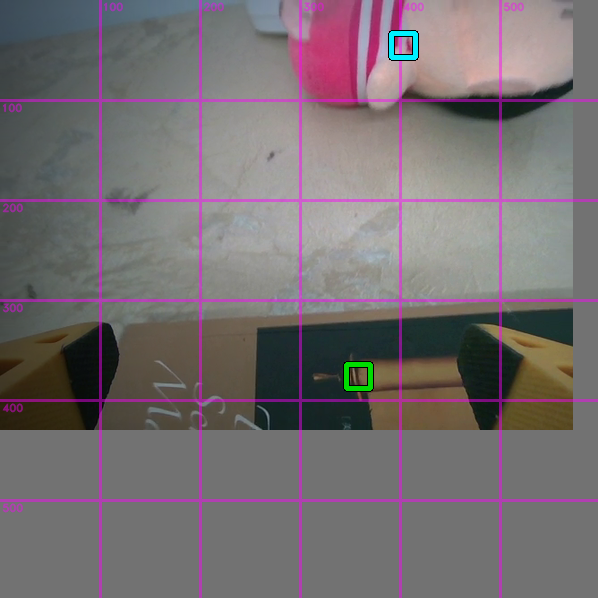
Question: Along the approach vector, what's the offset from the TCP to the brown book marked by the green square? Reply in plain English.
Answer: Looking down the gripper's axis, the fingertips are behind the brown book marked by the green square by 0.026 m.

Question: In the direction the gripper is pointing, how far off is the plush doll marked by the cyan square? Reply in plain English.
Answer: To be level with the plush doll marked by the cyan square, the gripper must still advance 0.152 m.

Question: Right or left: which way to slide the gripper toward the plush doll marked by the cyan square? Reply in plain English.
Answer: To grasp the plush doll marked by the cyan square, the jaws have to slide right.

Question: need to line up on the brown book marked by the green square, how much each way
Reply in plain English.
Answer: Centering the claw on the brown book marked by the green square means moving it 0.028 m right and 0.047 m down.

